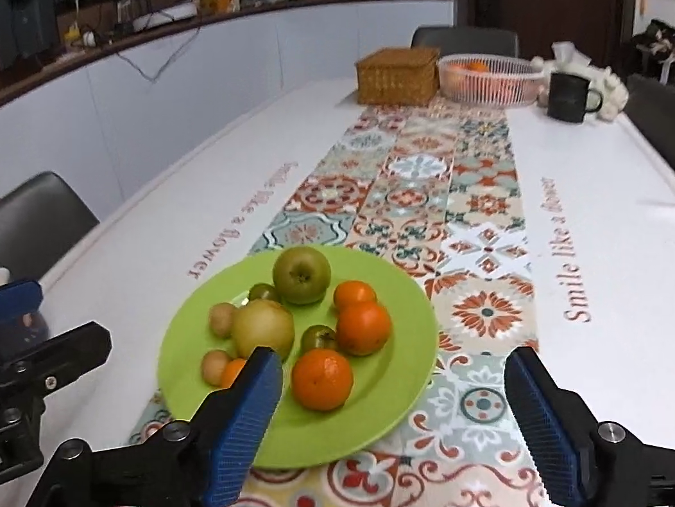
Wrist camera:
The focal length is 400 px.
Taking the black mug seen at x=567, y=93 as the reference point, is the green apple seen at x=299, y=270 to the right or to the left in the picture? Left.
Along the horizontal axis of the image, is the wicker box seen at x=393, y=76 left or right of the black mug seen at x=567, y=93? Left.
Pretend the robot grabs the green apple seen at x=299, y=270 and brings it to the white basket seen at x=507, y=81. Does the gripper carry it left or right in the frame? Right.
camera frame: the location of the green plate seen at x=299, y=438 relative to the white basket seen at x=507, y=81, as left/right, up/down, forward/back distances? Report lengths in cm. No need to be exact. Left by 30 cm, down by 46 cm, back by 54 cm.
For reaching the wicker box seen at x=393, y=76, does the green plate seen at x=299, y=438 go up or down in the picture? Up.
For the black mug seen at x=567, y=93 to reach the green apple seen at x=299, y=270, which vertical direction in the image does it need to move? Down.
Is the green apple seen at x=299, y=270 wider than a width of 10 cm? Nope.
